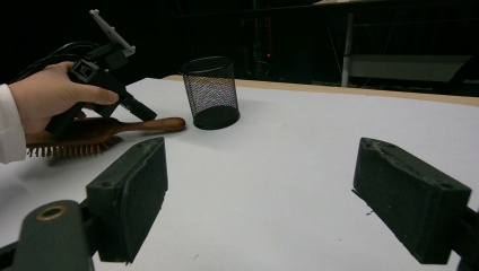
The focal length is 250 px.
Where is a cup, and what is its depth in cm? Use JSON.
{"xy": [208, 72], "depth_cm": 35.2}
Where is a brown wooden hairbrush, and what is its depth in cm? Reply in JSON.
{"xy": [90, 137], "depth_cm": 36.3}
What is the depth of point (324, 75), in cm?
200.3
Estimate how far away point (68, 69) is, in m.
0.338
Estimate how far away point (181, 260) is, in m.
0.207
